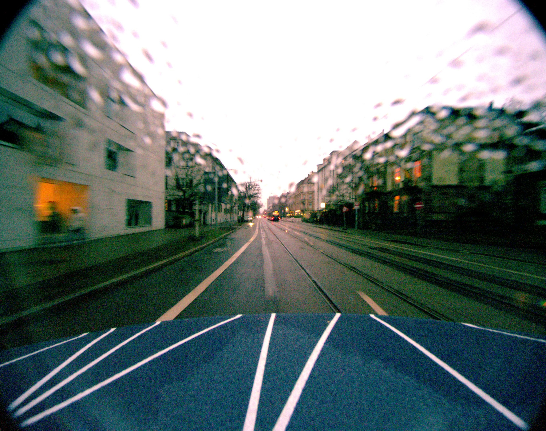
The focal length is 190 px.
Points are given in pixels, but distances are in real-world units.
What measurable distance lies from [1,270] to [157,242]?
5822mm

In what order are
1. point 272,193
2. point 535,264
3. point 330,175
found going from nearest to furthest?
1. point 535,264
2. point 272,193
3. point 330,175

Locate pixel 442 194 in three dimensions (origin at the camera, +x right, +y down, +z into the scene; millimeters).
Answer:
(18593, -2590, 21147)

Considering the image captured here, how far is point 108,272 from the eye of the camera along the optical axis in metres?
5.69

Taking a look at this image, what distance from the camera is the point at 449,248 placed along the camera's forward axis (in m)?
10.5

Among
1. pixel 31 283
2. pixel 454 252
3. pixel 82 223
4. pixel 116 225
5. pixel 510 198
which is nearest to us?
pixel 31 283

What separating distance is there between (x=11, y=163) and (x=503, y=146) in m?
29.3

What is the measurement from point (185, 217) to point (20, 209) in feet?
44.4

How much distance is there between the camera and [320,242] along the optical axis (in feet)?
39.9

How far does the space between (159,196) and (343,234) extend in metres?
17.9

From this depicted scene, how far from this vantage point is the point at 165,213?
749 inches

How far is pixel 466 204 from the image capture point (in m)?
21.1

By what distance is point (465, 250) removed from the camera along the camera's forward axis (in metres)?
10.1

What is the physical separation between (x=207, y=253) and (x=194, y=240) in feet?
9.02

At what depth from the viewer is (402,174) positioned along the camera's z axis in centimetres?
2470

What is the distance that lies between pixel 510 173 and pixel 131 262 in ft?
80.7

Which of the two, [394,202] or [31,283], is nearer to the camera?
[31,283]

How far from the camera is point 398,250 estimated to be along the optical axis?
374 inches

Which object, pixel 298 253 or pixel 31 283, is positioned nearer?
pixel 31 283

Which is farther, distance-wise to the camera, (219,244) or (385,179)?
(385,179)

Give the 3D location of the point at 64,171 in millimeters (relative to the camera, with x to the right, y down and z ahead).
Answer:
(-4332, -958, 3960)

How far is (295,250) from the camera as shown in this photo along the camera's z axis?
922cm

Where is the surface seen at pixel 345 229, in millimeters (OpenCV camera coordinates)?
(8645, 1472, 23091)
